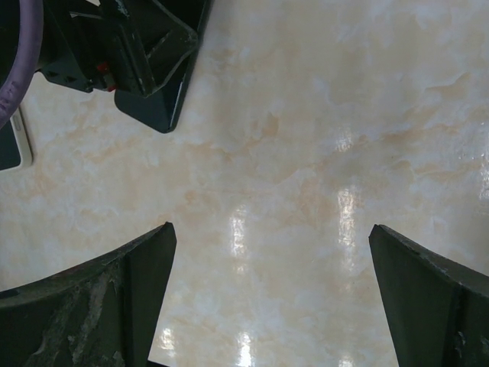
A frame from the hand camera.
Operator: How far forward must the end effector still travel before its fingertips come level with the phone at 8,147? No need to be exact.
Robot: 8 in
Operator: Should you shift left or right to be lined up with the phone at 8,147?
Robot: Left
